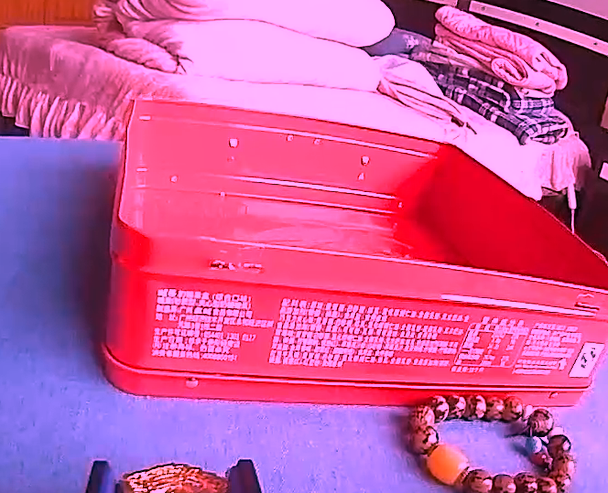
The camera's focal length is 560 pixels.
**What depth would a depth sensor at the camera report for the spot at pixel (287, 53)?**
Roughly 128 cm.

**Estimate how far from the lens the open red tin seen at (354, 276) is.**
Roughly 20 cm.

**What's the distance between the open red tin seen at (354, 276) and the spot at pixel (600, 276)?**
Roughly 16 cm.

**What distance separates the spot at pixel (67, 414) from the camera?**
Roughly 18 cm.

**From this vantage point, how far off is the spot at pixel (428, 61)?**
Roughly 195 cm.

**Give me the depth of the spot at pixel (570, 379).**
Roughly 25 cm.

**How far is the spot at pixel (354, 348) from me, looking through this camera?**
Roughly 21 cm.

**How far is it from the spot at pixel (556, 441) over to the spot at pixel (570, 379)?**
Roughly 4 cm.

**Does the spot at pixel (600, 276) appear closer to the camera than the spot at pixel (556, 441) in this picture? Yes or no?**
No.

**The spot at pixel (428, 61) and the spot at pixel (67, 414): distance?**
Roughly 199 cm.

